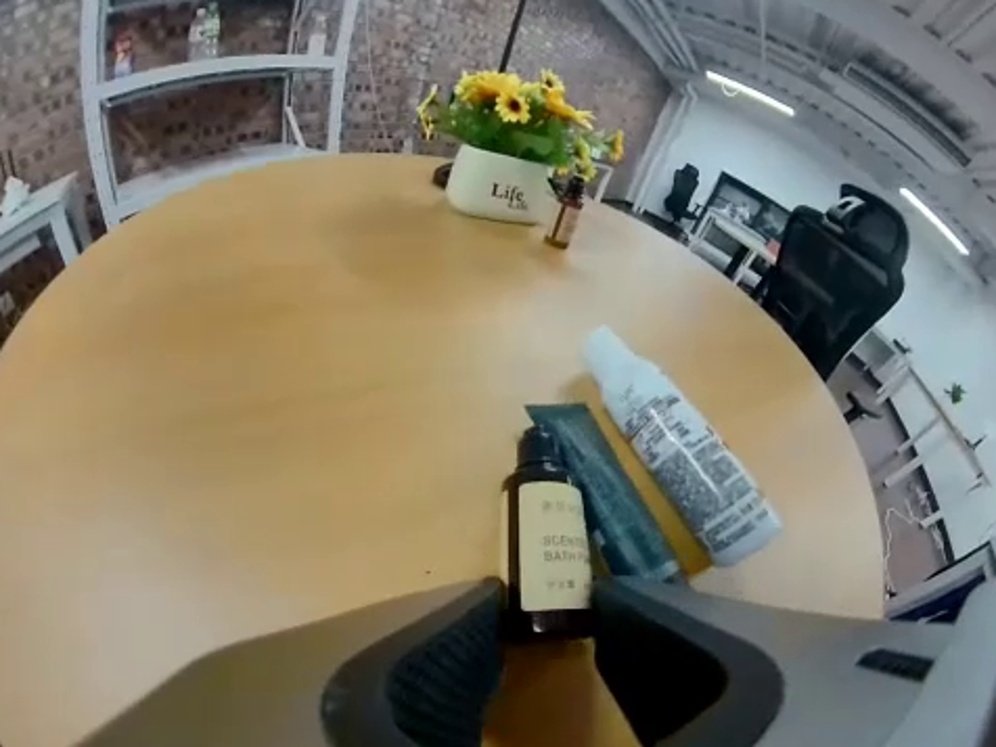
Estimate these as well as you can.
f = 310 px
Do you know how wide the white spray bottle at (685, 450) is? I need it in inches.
1.5
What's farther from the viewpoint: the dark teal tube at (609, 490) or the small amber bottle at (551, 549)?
dark teal tube
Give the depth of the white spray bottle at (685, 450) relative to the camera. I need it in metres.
0.140
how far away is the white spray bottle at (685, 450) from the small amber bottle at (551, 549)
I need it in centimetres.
8.0
